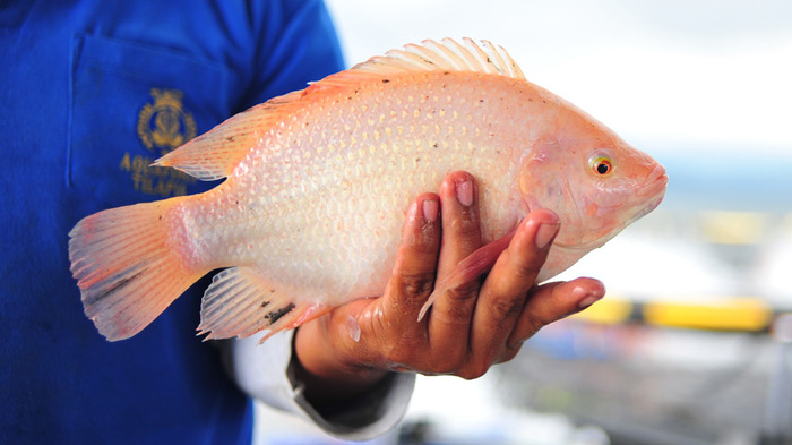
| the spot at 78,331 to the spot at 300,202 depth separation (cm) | 6.7 |
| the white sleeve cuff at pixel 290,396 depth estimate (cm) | 50.8 |
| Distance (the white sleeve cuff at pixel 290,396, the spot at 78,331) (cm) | 11.1 |
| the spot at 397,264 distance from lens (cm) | 39.5 |
